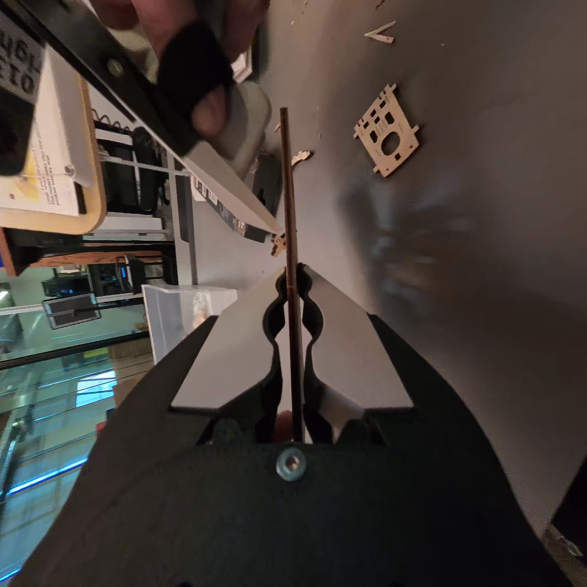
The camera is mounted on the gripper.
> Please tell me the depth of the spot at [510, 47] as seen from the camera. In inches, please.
4.4 inches
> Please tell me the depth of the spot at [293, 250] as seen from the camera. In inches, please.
4.4 inches
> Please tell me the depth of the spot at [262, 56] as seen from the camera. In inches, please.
10.1 inches
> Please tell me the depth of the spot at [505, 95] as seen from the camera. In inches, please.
4.6 inches
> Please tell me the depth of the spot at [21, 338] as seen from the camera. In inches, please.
154.0 inches
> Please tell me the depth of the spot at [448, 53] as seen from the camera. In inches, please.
5.2 inches
